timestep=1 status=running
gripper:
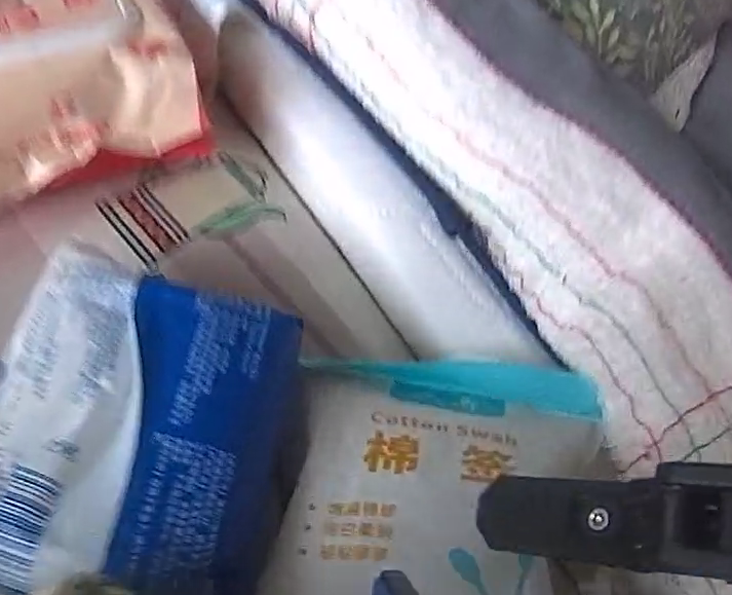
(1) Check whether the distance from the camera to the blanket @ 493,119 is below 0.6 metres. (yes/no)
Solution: Yes.
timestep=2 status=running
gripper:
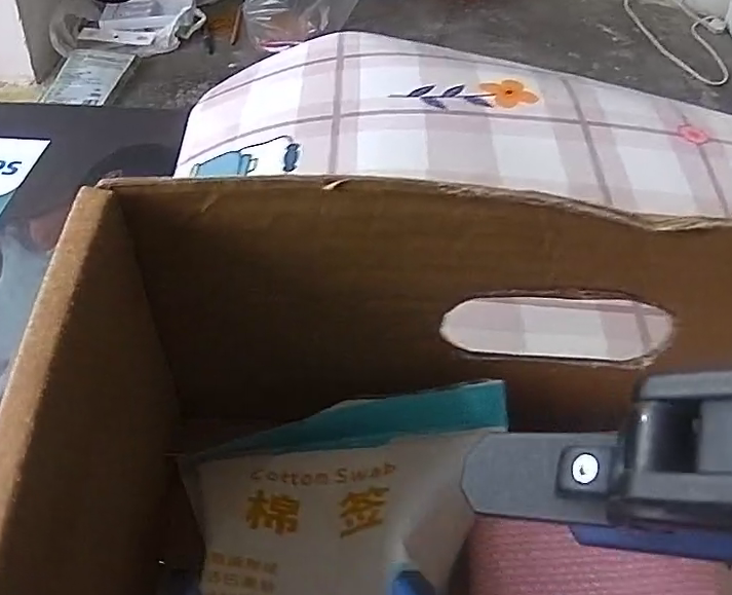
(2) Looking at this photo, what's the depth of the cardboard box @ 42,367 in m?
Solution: Somewhere near 0.18 metres.
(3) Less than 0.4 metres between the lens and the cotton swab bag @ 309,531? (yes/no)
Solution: Yes.
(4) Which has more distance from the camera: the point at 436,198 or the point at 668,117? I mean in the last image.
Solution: The point at 668,117, it's more distant.
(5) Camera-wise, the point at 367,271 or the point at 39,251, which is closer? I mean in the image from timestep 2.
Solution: It looks like the point at 367,271 is nearer.
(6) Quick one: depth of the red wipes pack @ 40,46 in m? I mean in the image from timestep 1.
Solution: It's about 0.27 metres away.
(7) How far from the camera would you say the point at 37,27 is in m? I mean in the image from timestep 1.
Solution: Approximately 0.28 metres.
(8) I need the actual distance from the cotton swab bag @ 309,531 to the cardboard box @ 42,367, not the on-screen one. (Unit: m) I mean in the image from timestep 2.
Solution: They're about 0.09 metres apart.
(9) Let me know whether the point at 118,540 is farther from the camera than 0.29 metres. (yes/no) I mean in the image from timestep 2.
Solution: No.
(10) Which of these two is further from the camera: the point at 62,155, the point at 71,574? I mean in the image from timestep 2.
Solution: I'd go with the point at 62,155.
